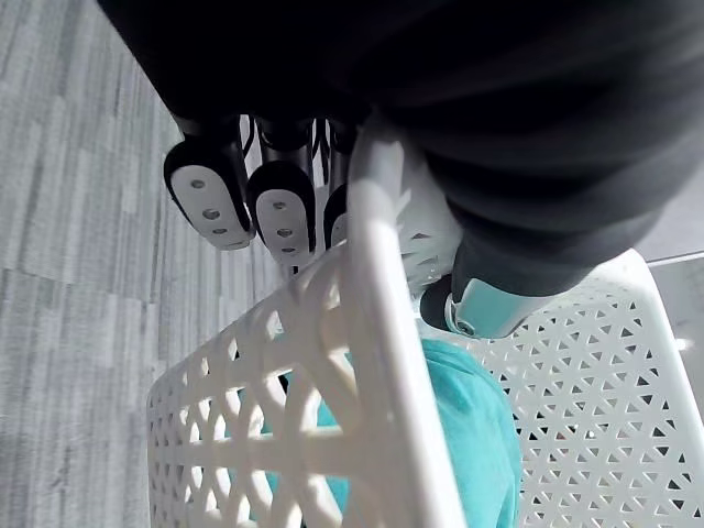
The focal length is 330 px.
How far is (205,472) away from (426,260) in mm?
100

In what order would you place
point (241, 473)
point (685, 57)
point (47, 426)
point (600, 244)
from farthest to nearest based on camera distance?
point (47, 426) > point (241, 473) > point (600, 244) > point (685, 57)

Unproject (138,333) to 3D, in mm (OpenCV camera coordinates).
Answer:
(-471, 125, 708)

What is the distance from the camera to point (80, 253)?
0.653 m

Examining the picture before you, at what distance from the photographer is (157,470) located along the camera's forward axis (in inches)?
5.75

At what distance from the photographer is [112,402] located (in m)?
0.633

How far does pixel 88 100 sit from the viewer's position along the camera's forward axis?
2.427ft

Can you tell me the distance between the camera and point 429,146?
0.198 ft

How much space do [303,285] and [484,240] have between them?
42 millimetres

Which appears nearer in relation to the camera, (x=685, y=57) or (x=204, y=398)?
(x=685, y=57)

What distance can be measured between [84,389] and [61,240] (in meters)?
0.284

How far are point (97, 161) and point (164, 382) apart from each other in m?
0.813

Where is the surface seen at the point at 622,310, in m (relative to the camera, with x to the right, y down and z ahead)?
(0.148, 0.020, 0.188)

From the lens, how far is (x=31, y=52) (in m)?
0.652

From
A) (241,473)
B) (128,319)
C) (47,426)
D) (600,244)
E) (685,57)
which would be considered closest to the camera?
(685,57)

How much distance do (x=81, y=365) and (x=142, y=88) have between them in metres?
0.698

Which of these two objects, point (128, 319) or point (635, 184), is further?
point (128, 319)

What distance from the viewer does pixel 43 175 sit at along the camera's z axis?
639 millimetres

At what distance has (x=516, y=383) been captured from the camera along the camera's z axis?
216 mm

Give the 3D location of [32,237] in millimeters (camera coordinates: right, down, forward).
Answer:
(-589, -69, 596)

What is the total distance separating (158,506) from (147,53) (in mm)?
164

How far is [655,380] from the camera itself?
0.584 ft

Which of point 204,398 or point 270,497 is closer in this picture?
point 270,497
